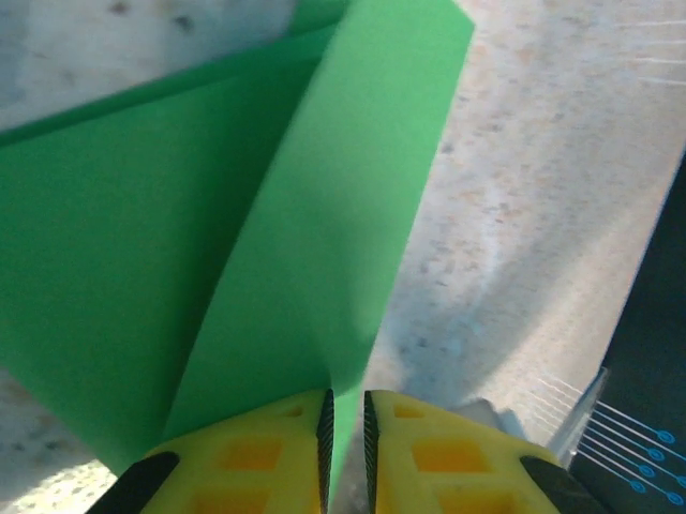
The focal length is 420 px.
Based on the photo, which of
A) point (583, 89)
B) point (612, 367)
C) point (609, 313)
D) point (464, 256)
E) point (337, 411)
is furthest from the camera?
point (612, 367)

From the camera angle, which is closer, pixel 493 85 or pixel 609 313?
pixel 493 85

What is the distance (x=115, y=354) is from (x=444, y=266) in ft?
0.332

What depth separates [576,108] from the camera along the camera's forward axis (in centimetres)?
17.0

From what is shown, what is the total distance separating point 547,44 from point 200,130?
0.401 ft

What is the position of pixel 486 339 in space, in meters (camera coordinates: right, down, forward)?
(0.066, 0.039, 0.192)

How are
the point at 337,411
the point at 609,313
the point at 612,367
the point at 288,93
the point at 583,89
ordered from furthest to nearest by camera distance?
the point at 612,367 → the point at 609,313 → the point at 583,89 → the point at 337,411 → the point at 288,93

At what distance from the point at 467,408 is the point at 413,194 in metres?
0.062

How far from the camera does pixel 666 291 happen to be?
0.494 m

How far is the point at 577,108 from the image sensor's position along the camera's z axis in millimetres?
171

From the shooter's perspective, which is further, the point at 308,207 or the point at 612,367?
the point at 612,367

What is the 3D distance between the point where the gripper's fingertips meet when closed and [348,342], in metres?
0.018

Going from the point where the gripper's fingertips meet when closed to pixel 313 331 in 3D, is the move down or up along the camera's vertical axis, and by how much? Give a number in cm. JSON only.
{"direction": "up", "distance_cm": 1.7}

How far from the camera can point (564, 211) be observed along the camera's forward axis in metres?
0.206

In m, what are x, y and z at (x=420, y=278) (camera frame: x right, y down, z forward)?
(0.024, 0.007, 0.131)

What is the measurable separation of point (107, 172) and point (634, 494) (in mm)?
812

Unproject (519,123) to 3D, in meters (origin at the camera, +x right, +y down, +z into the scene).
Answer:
(0.060, -0.045, 0.140)

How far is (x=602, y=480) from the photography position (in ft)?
2.108

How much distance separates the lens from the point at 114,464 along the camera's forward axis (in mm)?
76

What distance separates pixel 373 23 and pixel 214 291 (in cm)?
5.9

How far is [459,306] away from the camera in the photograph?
6.27 inches

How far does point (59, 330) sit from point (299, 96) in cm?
5.4

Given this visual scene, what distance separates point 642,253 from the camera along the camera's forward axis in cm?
42.9

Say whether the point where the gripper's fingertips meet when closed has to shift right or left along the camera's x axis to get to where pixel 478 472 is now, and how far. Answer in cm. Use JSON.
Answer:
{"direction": "right", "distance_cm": 1.8}

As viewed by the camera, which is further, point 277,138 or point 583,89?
point 583,89

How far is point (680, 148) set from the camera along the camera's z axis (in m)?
0.365

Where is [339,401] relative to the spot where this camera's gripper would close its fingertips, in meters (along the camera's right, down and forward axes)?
(-0.002, 0.004, 0.016)
